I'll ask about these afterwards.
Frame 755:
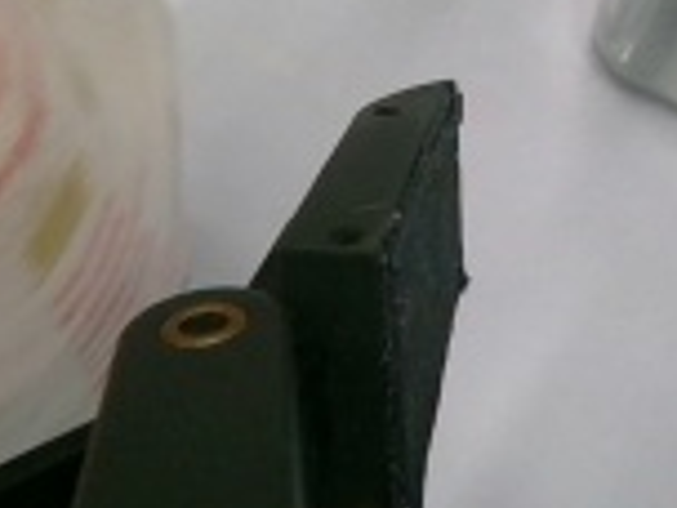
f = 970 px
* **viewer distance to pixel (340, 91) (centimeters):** 25.1
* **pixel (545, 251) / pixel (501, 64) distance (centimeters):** 5.5
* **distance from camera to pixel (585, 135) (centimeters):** 25.1
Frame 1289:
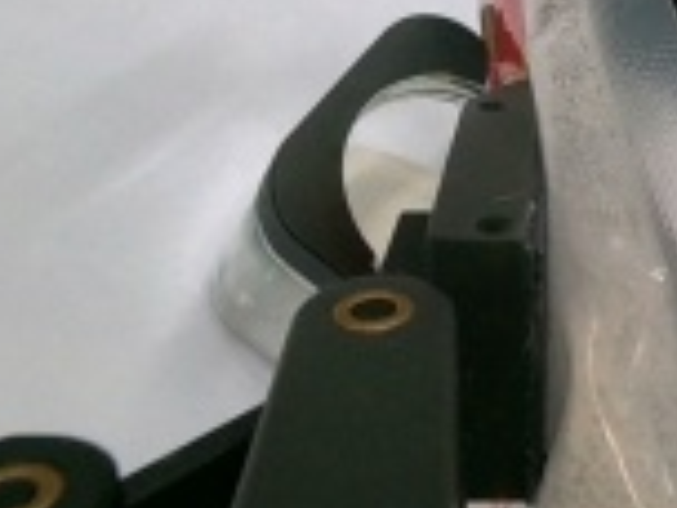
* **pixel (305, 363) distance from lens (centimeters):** 7.2
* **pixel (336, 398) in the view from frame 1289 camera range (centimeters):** 6.8
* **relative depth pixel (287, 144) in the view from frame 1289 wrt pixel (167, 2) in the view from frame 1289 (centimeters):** -9.3
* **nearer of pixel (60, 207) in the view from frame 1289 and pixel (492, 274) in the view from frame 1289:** pixel (492, 274) in the view from frame 1289
